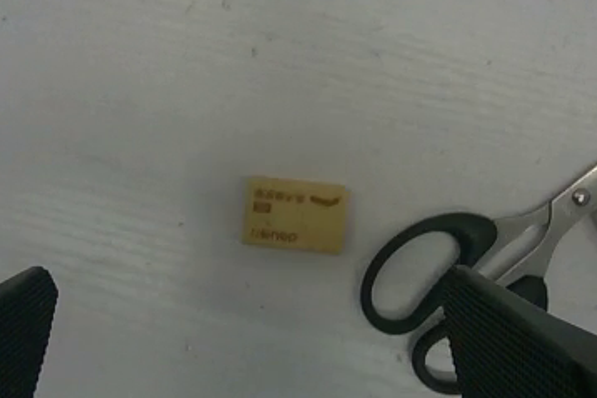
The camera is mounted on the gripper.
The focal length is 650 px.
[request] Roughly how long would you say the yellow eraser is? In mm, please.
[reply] 32
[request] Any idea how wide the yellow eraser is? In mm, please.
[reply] 22
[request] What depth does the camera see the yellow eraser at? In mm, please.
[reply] 206
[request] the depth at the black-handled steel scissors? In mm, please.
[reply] 211
